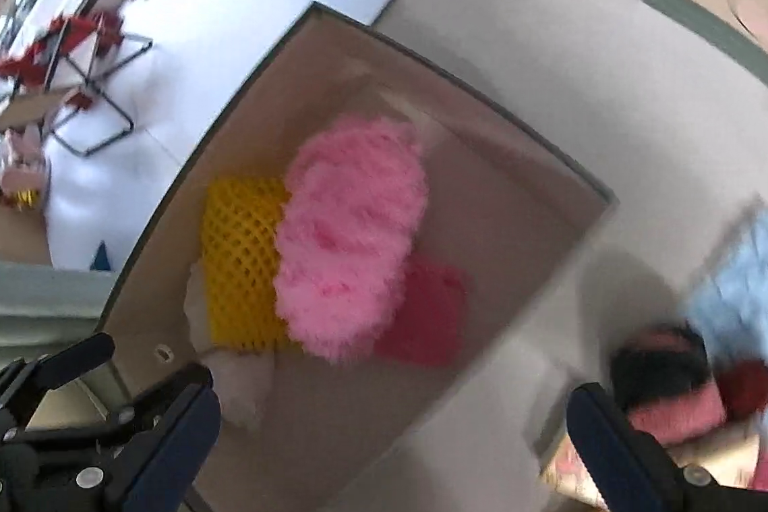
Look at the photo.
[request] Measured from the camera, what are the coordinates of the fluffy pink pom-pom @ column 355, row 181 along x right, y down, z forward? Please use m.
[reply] -0.020, -0.048, 0.224
